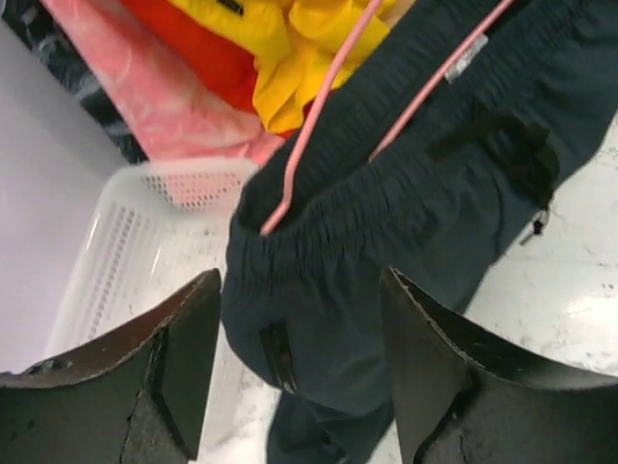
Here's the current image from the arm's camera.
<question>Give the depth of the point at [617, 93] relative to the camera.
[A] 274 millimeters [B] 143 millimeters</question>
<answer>[A] 274 millimeters</answer>
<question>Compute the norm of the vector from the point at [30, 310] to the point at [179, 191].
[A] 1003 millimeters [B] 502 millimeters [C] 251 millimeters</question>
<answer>[C] 251 millimeters</answer>
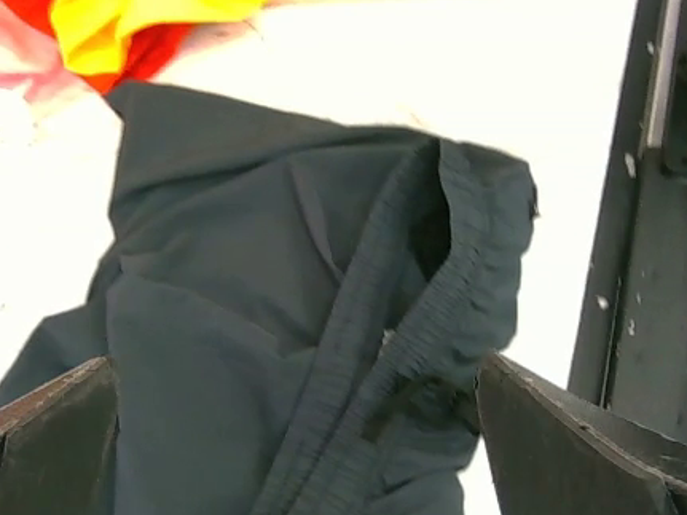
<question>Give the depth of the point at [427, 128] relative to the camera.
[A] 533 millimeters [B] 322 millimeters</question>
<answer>[A] 533 millimeters</answer>
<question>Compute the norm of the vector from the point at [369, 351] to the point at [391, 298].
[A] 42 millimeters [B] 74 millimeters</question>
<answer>[A] 42 millimeters</answer>
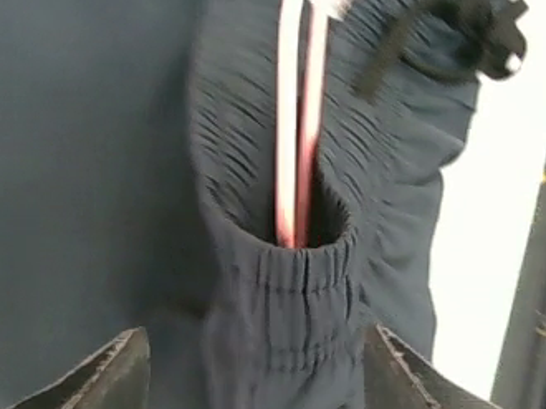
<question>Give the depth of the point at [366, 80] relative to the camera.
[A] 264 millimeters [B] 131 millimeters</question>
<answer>[A] 264 millimeters</answer>
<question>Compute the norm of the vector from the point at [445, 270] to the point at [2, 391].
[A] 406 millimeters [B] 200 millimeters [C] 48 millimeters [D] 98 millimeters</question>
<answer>[B] 200 millimeters</answer>
